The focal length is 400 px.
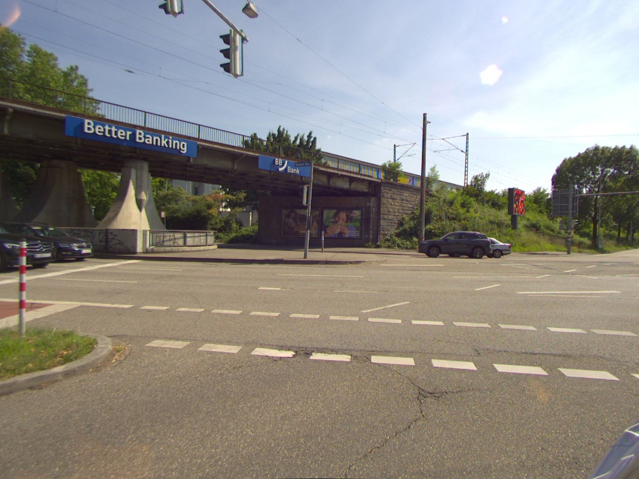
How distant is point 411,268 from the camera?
15.8 m

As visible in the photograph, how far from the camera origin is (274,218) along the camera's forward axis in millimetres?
38153

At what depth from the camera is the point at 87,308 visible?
276 inches

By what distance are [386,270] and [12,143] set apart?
62.1 feet

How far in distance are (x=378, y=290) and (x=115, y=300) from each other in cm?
583

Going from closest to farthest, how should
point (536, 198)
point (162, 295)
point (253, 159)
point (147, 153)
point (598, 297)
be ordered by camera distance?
point (162, 295) < point (598, 297) < point (147, 153) < point (253, 159) < point (536, 198)

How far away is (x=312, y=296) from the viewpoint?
8795 mm

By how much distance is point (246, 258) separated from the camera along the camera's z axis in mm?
17026

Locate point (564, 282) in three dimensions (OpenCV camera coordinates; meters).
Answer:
(7.43, 1.24, 12.04)

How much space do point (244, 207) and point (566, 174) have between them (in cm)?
4517

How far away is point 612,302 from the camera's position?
8.44m

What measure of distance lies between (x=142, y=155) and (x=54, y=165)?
488 cm

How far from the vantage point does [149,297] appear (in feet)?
27.2

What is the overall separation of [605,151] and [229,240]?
46465mm

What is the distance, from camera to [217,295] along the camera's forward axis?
8.72m

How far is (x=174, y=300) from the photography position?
314 inches

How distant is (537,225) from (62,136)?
50497mm

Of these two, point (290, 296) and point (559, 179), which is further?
point (559, 179)

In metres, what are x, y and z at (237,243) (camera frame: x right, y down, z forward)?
(-8.08, 0.37, 39.10)

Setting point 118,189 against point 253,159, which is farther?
point 253,159

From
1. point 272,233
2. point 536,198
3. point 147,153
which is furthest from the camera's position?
point 536,198

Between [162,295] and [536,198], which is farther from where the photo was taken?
[536,198]

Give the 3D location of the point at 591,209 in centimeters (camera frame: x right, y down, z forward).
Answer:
(3326, -356, 4850)
